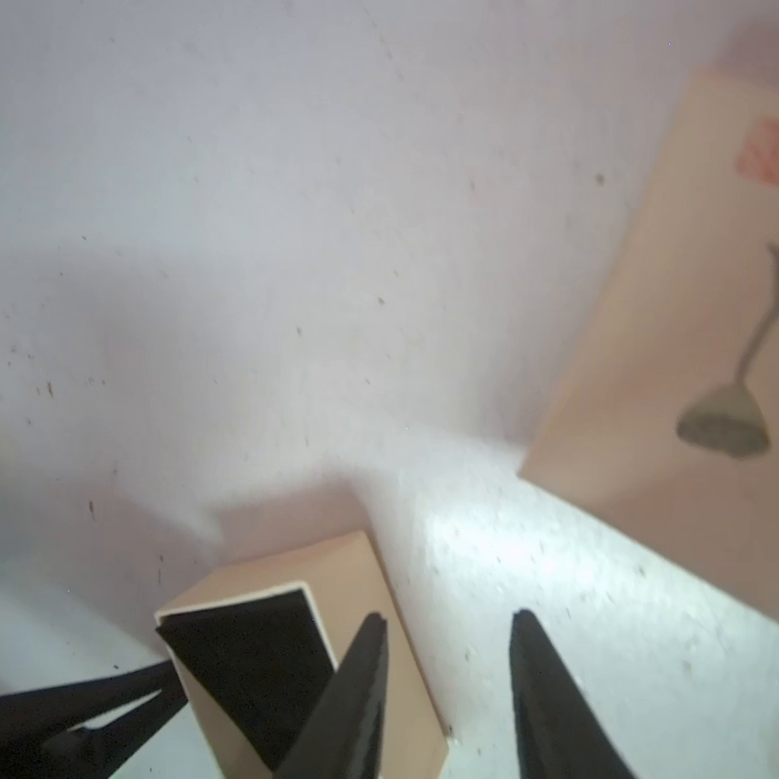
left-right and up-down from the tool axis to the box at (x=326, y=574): Left: 41 millimetres, down: 26 millimetres.
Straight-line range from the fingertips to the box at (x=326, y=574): 62 millimetres.
